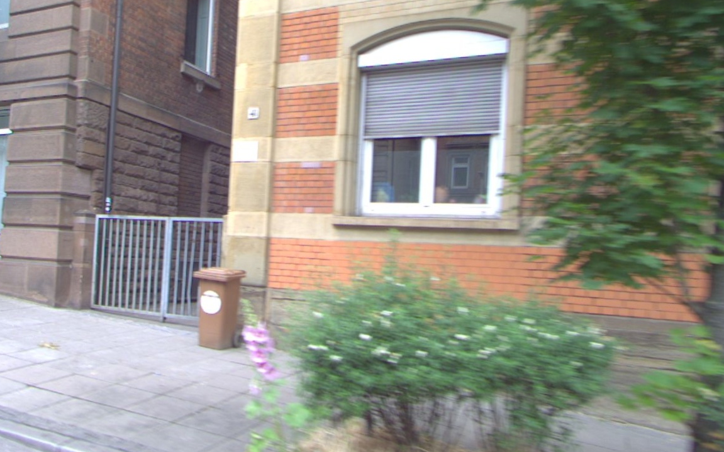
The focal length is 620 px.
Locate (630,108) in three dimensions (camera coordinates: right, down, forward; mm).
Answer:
(1445, -616, 3678)

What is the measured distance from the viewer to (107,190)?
9.49 metres

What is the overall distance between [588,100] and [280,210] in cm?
456

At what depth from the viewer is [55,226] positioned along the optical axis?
880 centimetres

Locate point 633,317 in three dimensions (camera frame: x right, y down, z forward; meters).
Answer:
(2.56, 0.85, 6.40)

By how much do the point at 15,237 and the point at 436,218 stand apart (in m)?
6.47

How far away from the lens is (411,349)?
11.9 feet

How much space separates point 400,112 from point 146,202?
5271mm

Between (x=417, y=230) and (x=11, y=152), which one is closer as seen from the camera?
(x=417, y=230)

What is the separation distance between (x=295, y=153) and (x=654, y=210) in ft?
16.0

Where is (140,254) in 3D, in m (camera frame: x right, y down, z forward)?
(-3.84, 0.46, 10.35)

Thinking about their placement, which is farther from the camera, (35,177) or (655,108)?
(35,177)

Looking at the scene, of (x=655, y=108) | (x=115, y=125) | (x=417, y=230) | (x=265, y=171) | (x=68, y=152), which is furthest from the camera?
(x=115, y=125)

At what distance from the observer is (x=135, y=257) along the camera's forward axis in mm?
10283

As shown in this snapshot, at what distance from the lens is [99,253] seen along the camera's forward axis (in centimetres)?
926

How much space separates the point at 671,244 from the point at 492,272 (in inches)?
129

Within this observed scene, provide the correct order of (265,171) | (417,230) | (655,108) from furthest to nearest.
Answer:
(265,171)
(417,230)
(655,108)

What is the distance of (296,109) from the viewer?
25.5ft

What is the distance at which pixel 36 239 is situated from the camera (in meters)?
8.85

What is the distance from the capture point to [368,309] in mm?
3858

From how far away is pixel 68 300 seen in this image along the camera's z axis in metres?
8.90

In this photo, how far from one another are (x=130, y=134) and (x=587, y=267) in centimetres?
827

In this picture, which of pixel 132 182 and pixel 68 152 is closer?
pixel 68 152
